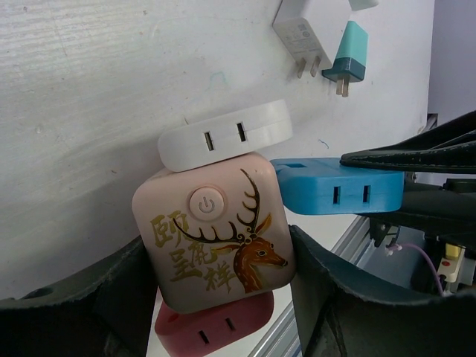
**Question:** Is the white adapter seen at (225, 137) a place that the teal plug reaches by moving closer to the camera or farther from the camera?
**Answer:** Closer.

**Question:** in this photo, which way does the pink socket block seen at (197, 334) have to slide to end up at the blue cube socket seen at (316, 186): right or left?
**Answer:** Right.

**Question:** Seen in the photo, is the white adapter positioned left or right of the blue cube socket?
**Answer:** Left.

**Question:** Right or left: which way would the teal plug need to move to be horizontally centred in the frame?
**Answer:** Left.

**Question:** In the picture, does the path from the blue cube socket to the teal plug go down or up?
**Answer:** Up.

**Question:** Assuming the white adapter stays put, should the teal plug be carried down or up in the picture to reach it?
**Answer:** Down.

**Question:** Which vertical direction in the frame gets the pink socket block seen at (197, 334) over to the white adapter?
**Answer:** Up.

